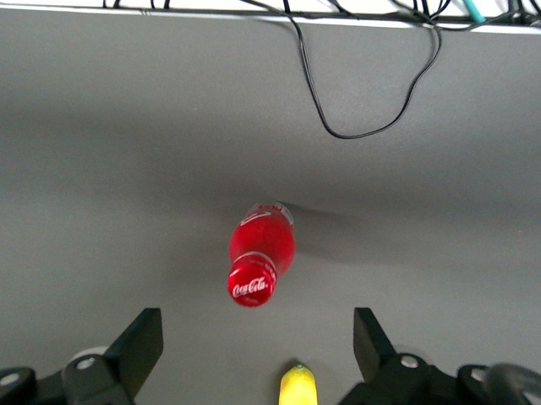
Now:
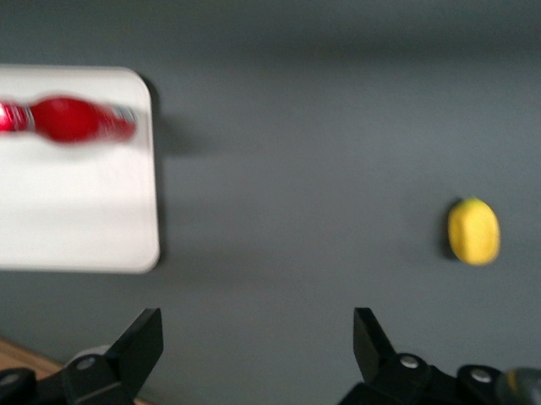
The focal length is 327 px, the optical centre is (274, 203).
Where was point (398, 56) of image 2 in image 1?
[219, 203]
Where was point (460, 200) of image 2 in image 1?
[294, 363]
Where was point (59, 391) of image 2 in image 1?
on the gripper
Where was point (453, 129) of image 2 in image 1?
[284, 286]
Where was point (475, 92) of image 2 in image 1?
[308, 248]
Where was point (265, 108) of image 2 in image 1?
[75, 247]
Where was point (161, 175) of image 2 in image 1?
out of view
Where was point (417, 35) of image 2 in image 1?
[240, 183]
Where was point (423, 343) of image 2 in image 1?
out of view
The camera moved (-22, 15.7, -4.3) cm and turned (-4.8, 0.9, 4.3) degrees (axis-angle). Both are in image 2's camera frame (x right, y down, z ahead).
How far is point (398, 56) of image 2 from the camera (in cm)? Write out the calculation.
Match in image 1: (219, 203)
Lens distortion: small
Without the rotation = (219, 203) rotated by (4.8, -0.9, -4.3) degrees = (213, 180)
Disparity in x = 213 - 398 = -185 px
Pixels from centre = 213 - 274 = -61 px
Depth = (focal length · move right - pixels from centre · move ahead) / disparity = (327 · (-22) - (-61) · (-4.3)) / (-185) = (-7194 - 262.3) / (-185) = -7456.3 / (-185) = 40.3 cm
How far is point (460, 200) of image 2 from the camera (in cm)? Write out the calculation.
Match in image 1: (294, 363)
Lens distortion: small
Without the rotation = (294, 363) rotated by (4.8, -0.9, -4.3) degrees = (299, 329)
Disparity in x = 299 - 460 = -161 px
Pixels from centre = 299 - 274 = 25 px
Depth = (focal length · move right - pixels from centre · move ahead) / disparity = (327 · (-22) - 25 · (-4.3)) / (-161) = (-7194 - (-107.5)) / (-161) = -7086.5 / (-161) = 44.0 cm
